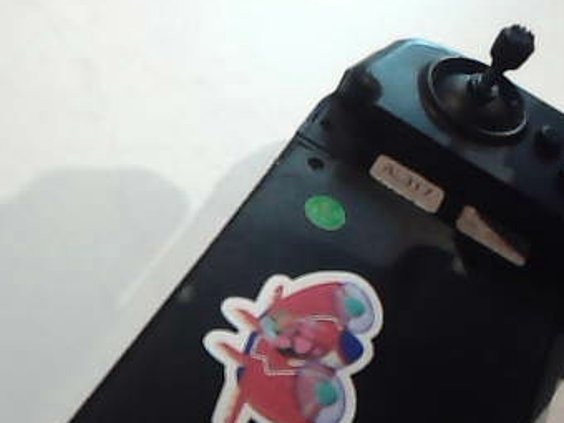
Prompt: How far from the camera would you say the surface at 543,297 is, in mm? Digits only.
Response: 185

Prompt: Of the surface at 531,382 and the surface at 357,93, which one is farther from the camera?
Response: surface at 357,93

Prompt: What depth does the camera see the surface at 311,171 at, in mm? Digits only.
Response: 187

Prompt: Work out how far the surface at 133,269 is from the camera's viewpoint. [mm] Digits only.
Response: 184

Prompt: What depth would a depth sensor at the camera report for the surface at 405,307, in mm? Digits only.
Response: 170

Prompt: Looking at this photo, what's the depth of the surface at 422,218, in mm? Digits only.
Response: 189

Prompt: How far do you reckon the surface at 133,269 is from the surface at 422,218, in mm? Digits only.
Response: 73

